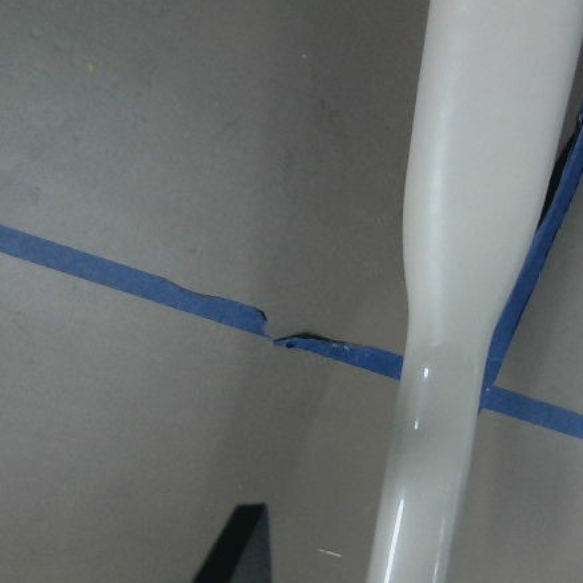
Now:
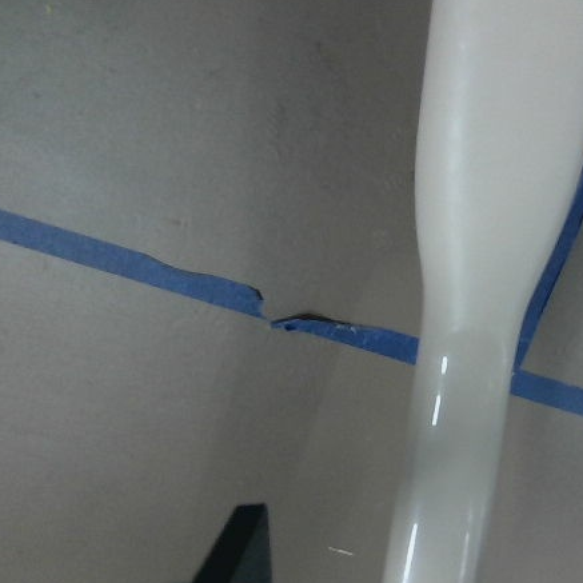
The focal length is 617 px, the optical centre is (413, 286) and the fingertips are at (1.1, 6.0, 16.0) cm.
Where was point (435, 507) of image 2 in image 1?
[415, 502]
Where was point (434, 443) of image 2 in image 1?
[415, 445]
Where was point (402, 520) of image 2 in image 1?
[385, 516]
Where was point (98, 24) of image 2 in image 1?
[133, 80]
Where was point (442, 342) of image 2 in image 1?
[424, 354]
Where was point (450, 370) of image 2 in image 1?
[430, 379]
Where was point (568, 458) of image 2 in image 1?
[537, 467]
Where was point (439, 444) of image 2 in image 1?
[420, 446]
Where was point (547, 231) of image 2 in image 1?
[516, 252]
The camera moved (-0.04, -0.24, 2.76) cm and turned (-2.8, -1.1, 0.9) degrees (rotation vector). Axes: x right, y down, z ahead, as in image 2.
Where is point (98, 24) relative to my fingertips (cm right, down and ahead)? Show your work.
Match in image 1: (133, 80)
Lens distortion: small
Without the rotation = (133, 80) rotated by (2.8, 1.1, -0.9) degrees = (139, 52)
Disparity in x = 139 - 98 = 41 px
Pixels from centre = 139 - 413 = -274 px
Depth = (focal length * move right - pixels from centre * move ahead) / disparity = (617 * (-0.04) - (-274) * 2.76) / 41 = (-24.68 - (-756.24)) / 41 = 731.56 / 41 = 17.8 cm
Right of the camera = (x - centre x) * depth / focal length = (98 - 413) * 17.8 / 617 = -9.1 cm
Down from the camera = (y - centre y) * depth / focal length = (24 - 286) * 17.8 / 617 = -7.6 cm
Offset = (right, down, depth) - fingertips = (-9.1, -7.6, 17.8) - (1.1, 6.0, 16.0) = (-10.2, -13.6, 1.8) cm
Would the fingertips close on that exact spot? no
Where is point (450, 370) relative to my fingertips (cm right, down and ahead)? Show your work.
Match in image 1: (430, 379)
Lens distortion: small
Without the rotation = (430, 379) rotated by (2.8, 1.1, -0.9) degrees = (443, 348)
Disparity in y = 348 - 370 = -22 px
Pixels from centre = 348 - 286 = 62 px
Depth = (focal length * move down - pixels from centre * move ahead) / disparity = (617 * (-0.24) - 62 * 2.76) / (-22) = (-148.08 - 171.12) / (-22) = -319.2 / (-22) = 14.5 cm
Right of the camera = (x - centre x) * depth / focal length = (450 - 413) * 14.5 / 617 = 0.9 cm
Down from the camera = (y - centre y) * depth / focal length = (370 - 286) * 14.5 / 617 = 2.0 cm
Offset = (right, down, depth) - fingertips = (0.9, 2.0, 14.5) - (1.1, 6.0, 16.0) = (-0.2, -4.0, -1.5) cm
Would the fingertips close on that exact spot? no
